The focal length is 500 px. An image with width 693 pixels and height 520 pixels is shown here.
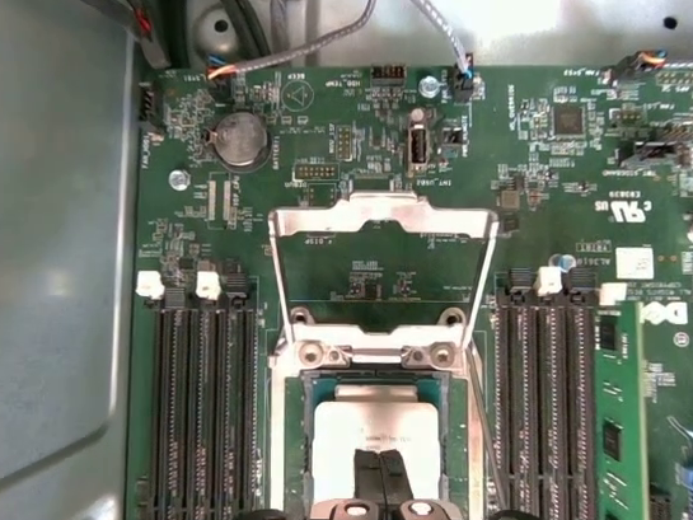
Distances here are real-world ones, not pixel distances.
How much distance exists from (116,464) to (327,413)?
0.08 m

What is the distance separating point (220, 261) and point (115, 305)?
0.132ft

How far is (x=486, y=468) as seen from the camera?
0.18 meters

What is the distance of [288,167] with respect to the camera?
0.624 ft

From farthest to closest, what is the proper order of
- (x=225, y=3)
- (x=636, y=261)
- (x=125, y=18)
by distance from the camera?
(x=225, y=3), (x=636, y=261), (x=125, y=18)

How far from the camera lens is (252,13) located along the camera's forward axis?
210mm

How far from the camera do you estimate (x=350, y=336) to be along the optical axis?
17.4 cm

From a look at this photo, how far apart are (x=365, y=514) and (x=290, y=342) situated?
79 mm

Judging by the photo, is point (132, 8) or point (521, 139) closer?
point (132, 8)

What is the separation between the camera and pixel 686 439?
176 millimetres

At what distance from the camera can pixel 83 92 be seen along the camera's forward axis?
0.525 feet

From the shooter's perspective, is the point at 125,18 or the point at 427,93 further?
the point at 427,93

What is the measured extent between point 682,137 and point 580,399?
0.342ft

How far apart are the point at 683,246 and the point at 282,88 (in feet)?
0.53

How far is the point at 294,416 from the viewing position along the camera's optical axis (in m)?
0.18

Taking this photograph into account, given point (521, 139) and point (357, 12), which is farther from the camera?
point (357, 12)

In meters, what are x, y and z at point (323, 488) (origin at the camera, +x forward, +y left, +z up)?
(0.172, 0.008, -0.079)

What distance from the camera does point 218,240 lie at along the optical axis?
189mm

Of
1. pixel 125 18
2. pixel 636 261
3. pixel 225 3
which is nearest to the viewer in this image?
pixel 125 18

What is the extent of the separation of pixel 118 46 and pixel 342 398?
0.15 m

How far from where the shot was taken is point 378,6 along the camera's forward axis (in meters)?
0.21

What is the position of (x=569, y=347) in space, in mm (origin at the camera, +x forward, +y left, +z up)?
(175, -78, -31)

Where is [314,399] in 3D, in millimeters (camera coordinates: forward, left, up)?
(177, 11, -49)
